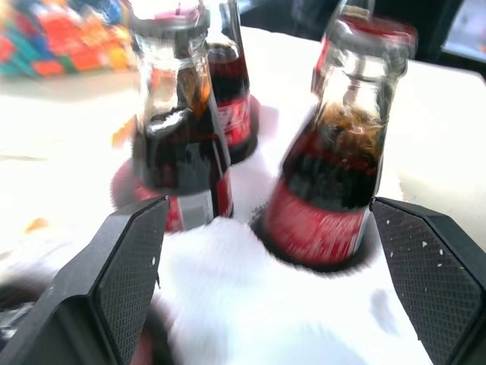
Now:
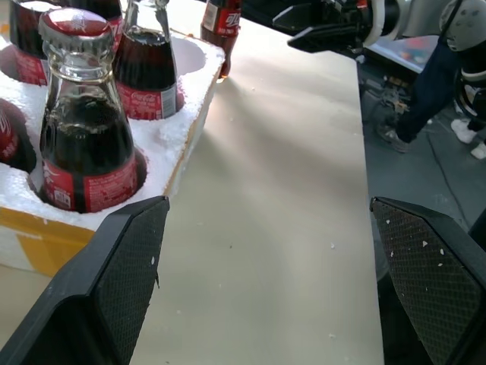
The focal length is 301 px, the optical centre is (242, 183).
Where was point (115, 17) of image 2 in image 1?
[243, 94]
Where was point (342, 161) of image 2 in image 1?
out of view
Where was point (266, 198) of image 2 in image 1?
hidden
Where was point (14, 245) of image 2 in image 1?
out of view
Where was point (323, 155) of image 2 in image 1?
out of view
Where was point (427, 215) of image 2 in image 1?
on the gripper
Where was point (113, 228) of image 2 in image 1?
on the gripper
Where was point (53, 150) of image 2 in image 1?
moved
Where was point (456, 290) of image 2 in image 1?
on the gripper
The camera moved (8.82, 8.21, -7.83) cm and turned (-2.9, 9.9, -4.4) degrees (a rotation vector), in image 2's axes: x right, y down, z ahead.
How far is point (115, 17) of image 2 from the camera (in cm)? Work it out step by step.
Match in image 1: (243, 94)
Lens distortion: small
Corrected for the turn = (243, 94) rotated by (2.9, -9.9, 4.4) degrees = (198, 74)
Disparity in x = 198 - 115 = 83 px
Pixels from centre = 198 - 242 = -44 px
Depth = (focal length * move right - pixels from centre * move ahead) / disparity = (301 * 8.82 - (-44) * (-7.83)) / 83 = (2654.82 - 344.52) / 83 = 2310.3 / 83 = 27.8 cm
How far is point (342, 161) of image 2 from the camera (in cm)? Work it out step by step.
Match in image 1: out of view, so can't triangulate
Depth ≈ 41.3 cm
